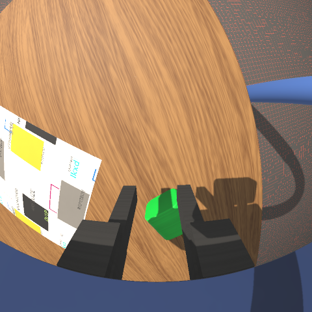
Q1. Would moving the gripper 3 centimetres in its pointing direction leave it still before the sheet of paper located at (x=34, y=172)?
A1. yes

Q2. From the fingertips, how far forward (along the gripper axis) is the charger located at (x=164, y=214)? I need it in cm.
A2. Approx. 1.7 centimetres.

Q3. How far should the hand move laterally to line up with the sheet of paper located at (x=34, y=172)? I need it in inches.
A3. 6.9 inches left, more or less.

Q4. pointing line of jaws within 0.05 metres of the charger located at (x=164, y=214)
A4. yes

